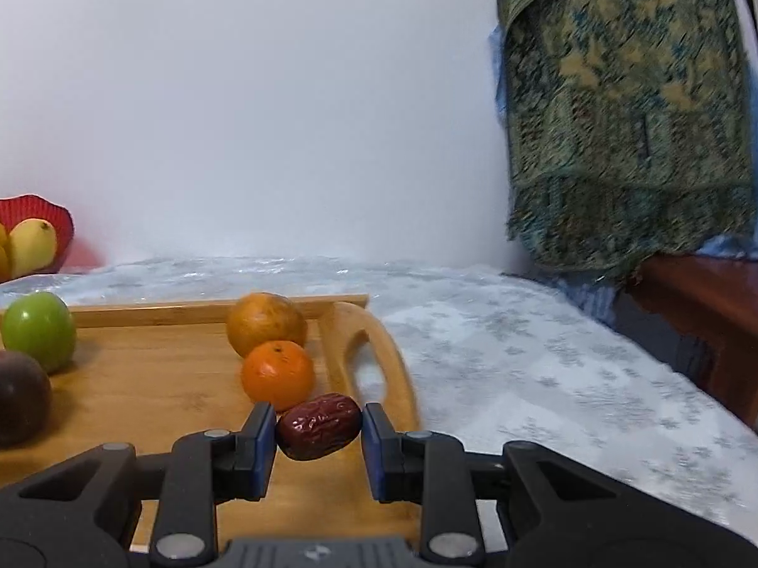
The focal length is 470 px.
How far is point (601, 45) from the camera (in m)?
0.566
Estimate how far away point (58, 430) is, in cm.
23.8
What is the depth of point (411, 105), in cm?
69.7
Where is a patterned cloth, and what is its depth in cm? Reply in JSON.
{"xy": [630, 138], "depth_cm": 61.2}
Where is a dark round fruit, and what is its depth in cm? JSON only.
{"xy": [5, 385], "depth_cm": 20.9}
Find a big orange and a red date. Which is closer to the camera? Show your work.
Big orange: pixel (277, 370), depth ≈ 25.5 cm
Red date: pixel (319, 427), depth ≈ 13.0 cm
Depths: 13.0 < 25.5
Answer: red date
